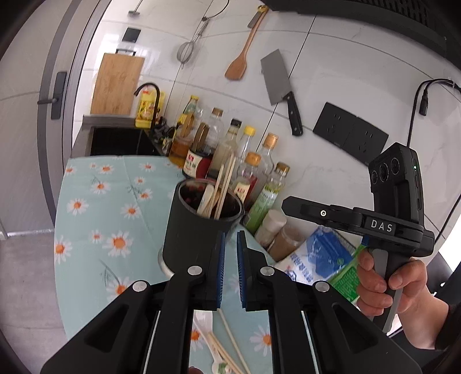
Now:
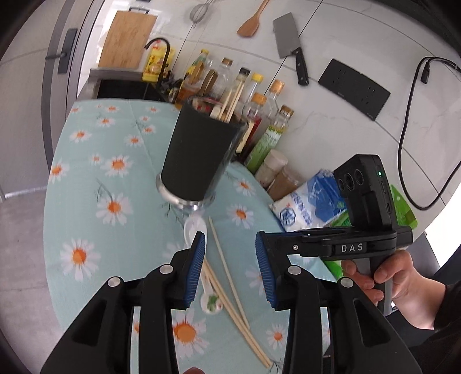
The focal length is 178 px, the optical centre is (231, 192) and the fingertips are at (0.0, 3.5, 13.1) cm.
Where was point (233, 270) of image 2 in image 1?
[238, 338]
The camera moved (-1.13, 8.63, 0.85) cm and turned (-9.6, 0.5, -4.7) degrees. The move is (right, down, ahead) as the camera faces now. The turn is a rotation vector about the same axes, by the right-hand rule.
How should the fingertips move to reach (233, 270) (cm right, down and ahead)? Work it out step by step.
Match in image 1: (238, 338)
Lens distortion: too large to triangulate
Estimated depth ≈ 25.4 cm
Right of the camera ≈ 0.2 cm
Down from the camera ≈ 11.9 cm
From the fingertips = (right, down, depth) − fingertips = (0.2, 11.9, 25.4) − (0.0, 3.5, 13.1) = (0.2, 8.4, 12.3) cm
Between the fingers? no
